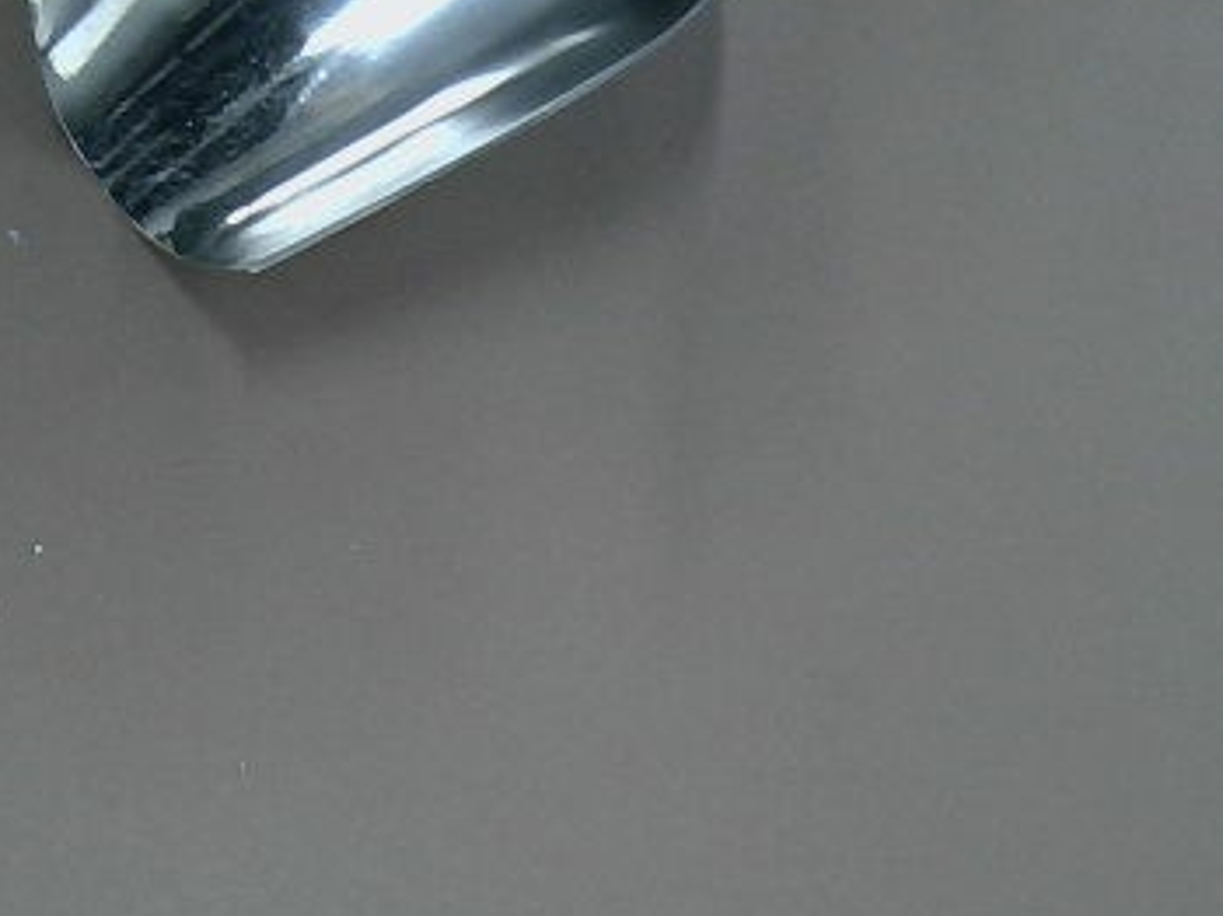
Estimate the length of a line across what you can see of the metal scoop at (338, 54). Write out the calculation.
True span ≈ 11.5 cm
Endpoints: (40, 54), (641, 54)
Span in the image = 641 - 40 = 601 px
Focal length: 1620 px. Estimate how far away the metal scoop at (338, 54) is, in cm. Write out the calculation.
Depth = focal length × true span / span in the image = 1620 × 11.5 / 601 = 31.0 cm
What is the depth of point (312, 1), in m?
0.301
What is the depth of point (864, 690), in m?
0.350
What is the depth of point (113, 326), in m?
0.331
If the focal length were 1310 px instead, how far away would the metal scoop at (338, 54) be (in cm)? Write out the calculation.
Depth = focal length × true span / span in the image = 1310 × 11.5 / 601 = 25.1 cm
